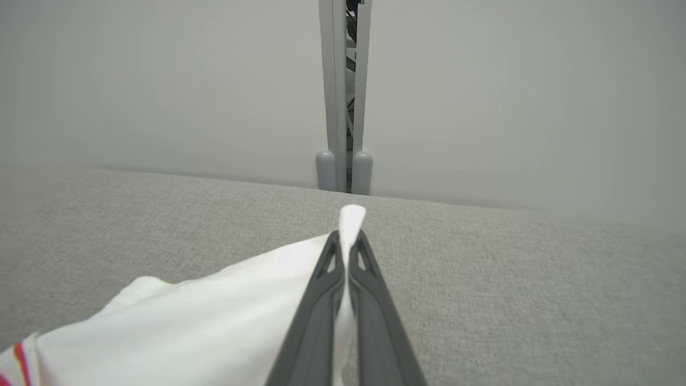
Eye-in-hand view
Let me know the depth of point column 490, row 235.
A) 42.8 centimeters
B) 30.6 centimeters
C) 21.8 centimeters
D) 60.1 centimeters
C
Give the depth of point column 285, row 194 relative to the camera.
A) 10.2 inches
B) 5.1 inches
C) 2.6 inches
A
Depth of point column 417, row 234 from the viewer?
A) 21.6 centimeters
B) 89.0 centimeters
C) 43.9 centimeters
A
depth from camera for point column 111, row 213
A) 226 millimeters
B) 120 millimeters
A
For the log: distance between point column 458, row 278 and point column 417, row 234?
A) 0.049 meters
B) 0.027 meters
A
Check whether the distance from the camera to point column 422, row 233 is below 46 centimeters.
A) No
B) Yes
B
